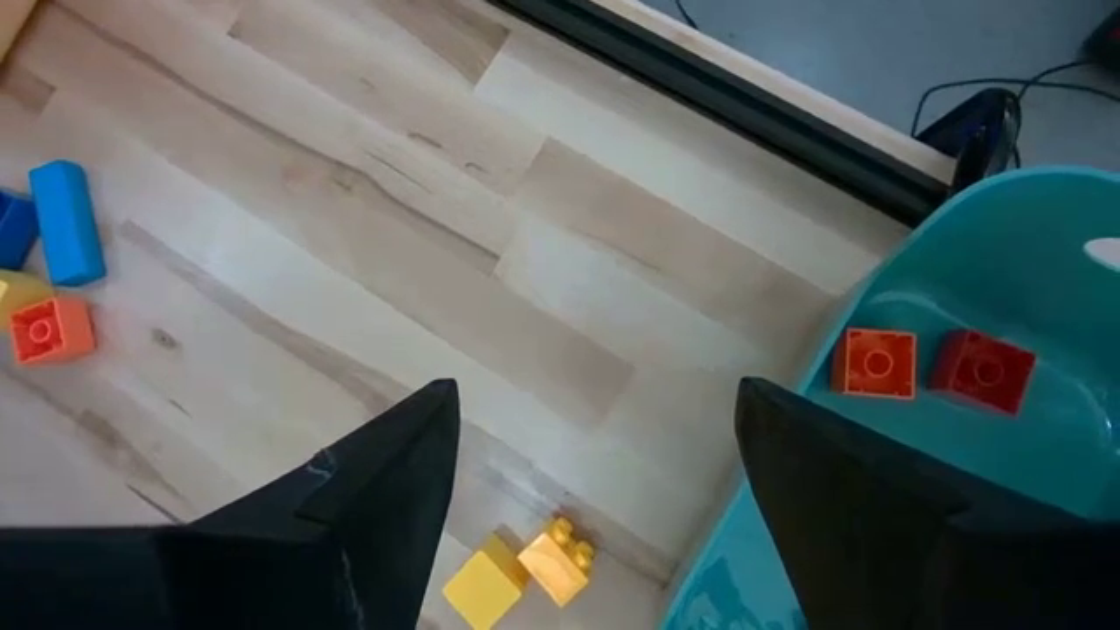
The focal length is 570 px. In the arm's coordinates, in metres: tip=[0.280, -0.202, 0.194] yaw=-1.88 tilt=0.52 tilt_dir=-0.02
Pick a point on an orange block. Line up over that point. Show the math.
Orange block: at (875, 357)
Going straight down, the gripper lands at: (637, 395)
Error right in the picture ≈ 0.116 m
Error up in the picture ≈ 0.018 m
Picture right, in the arm's axes = (cos(yaw), sin(yaw)) = (cos(-1.88), sin(-1.88)) = (-0.304, -0.953)
Picture up, in the arm's axes = (-sin(yaw), cos(yaw)) = (0.953, -0.304)
Move = error right × picture right + error up × picture up = 0.116 × (-0.304, -0.953) + 0.018 × (0.953, -0.304) = (-0.018, -0.116) m
Target = tip + move = (0.280, -0.202) + (-0.018, -0.116) = (0.262, -0.318) m
Distance to move = √((-0.018)² + (-0.116)²) = 0.117 m
Lined up already (within 0.02 m)? 0.117 ≥ 0.02, so no
